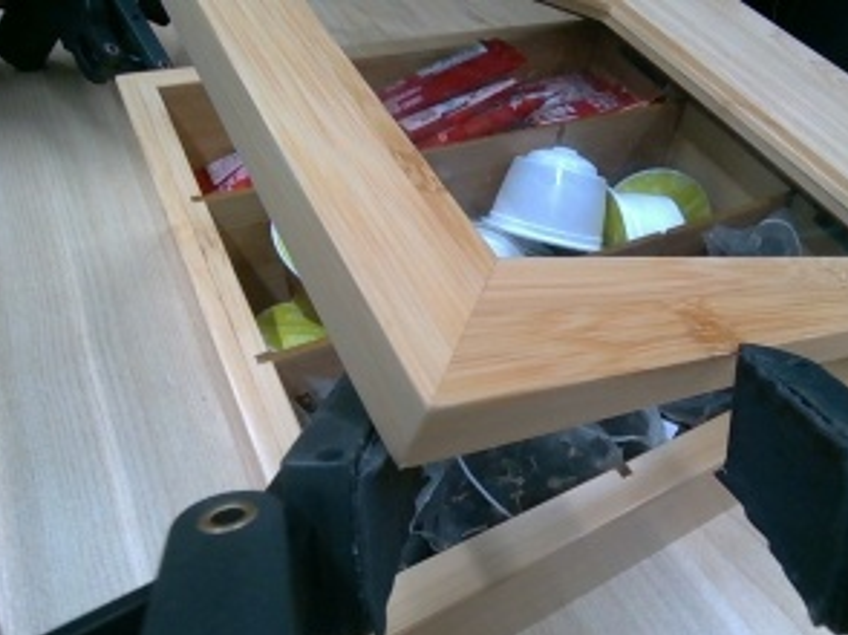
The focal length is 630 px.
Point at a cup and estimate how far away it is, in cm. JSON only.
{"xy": [549, 209], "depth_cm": 23.3}
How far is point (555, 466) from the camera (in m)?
0.17
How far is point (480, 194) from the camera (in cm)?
25.5
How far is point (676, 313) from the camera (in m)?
0.11
